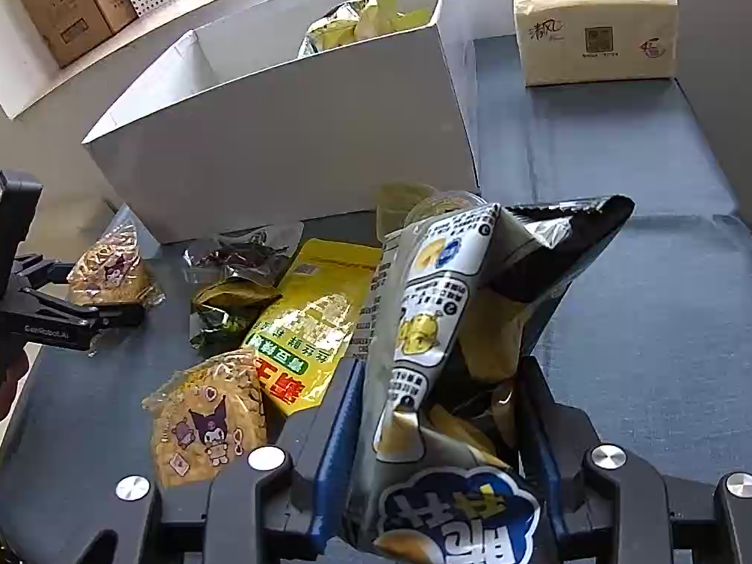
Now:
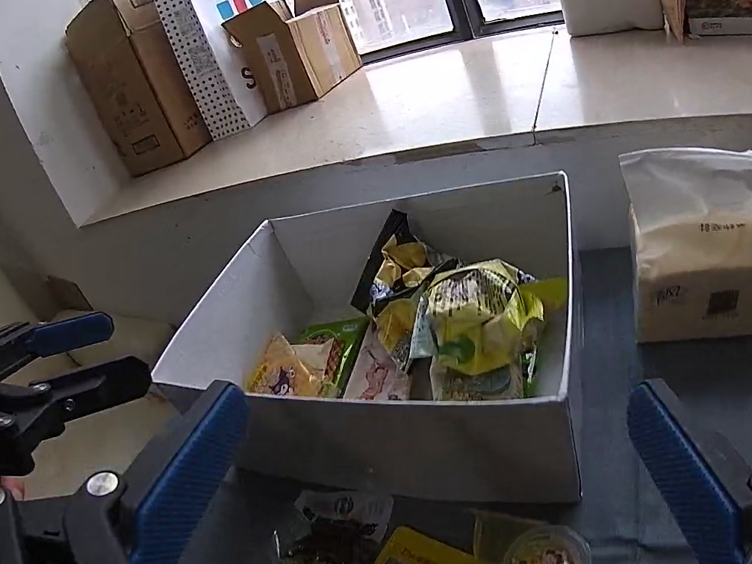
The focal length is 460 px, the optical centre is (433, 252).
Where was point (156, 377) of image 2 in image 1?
[89, 138]
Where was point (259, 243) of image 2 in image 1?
[184, 48]
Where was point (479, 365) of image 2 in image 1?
hidden
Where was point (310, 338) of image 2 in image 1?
hidden
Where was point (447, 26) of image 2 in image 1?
out of view
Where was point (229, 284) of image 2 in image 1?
[157, 76]
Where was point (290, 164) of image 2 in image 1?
out of view
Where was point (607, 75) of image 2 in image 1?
out of view
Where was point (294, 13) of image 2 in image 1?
out of view
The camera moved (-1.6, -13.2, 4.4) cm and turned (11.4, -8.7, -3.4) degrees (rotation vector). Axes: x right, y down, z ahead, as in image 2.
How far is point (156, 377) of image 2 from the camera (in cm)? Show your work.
Same point in image 1: (89, 138)
Lens distortion: too large to triangulate
Estimated depth ≈ 28.3 cm
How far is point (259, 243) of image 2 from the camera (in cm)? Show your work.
Same point in image 1: (184, 48)
Lens distortion: too large to triangulate
Estimated depth ≈ 41.9 cm
